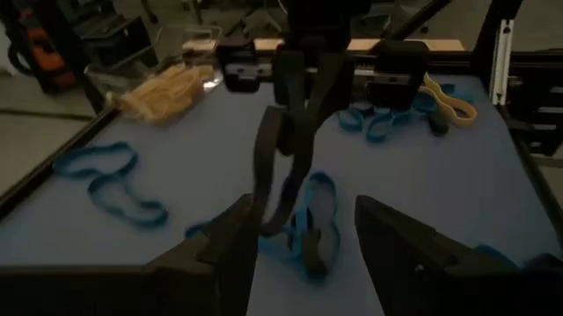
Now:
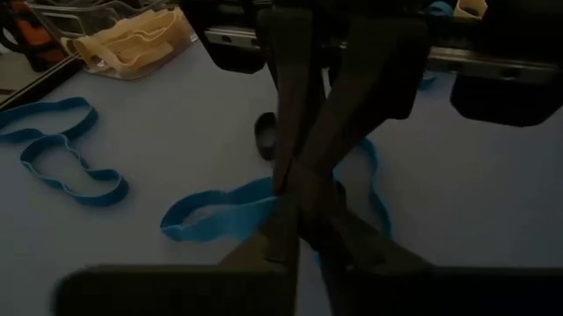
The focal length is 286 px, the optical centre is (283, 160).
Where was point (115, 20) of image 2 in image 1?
[146, 74]
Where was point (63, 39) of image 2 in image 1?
[108, 95]
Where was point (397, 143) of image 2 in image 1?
[356, 183]
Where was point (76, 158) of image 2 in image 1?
[127, 191]
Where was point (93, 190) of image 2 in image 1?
[143, 215]
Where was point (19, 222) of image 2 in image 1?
[94, 238]
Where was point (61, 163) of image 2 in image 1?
[116, 195]
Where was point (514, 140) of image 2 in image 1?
[434, 182]
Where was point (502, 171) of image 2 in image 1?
[422, 204]
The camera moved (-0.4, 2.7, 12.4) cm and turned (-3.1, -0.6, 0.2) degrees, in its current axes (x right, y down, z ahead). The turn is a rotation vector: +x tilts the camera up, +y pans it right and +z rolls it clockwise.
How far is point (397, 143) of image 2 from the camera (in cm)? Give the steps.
Same point in image 1: (356, 183)
Lens distortion: small
Corrected for the turn = (356, 183) rotated by (3.1, 0.6, -0.2) degrees = (359, 167)
Parallax in x = 359 − 397 = -38 px
Pixels from centre = 359 − 283 = 76 px
Depth = (focal length × move right − pixels from centre × move ahead) / parallax = (286 × (-0.4) − 76 × 12.4) / (-38) = (-114.4 − 942.4) / (-38) = -1056.8 / (-38) = 27.8 cm
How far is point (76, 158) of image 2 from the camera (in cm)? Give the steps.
Same point in image 1: (127, 191)
Lens distortion: small
Corrected for the turn = (127, 191) rotated by (3.1, 0.6, -0.2) degrees = (132, 176)
Parallax in x = 132 − 76 = 56 px
Pixels from centre = 132 − 283 = -151 px
Depth = (focal length × move right − pixels from centre × move ahead) / parallax = (286 × (-0.4) − (-151) × 12.4) / 56 = (-114.4 − (-1872.4)) / 56 = 1758 / 56 = 31.4 cm
